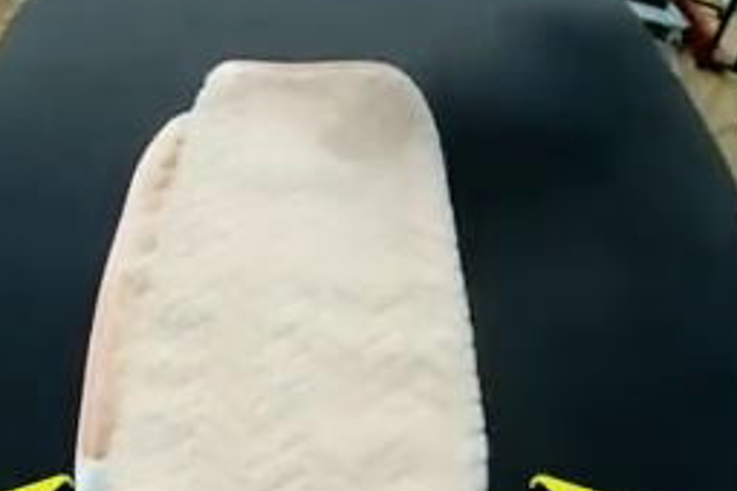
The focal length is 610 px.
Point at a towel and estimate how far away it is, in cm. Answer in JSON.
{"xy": [278, 437], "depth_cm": 27.6}
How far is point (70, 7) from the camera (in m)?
0.551
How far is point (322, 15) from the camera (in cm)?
54.3
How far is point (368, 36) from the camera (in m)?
0.525
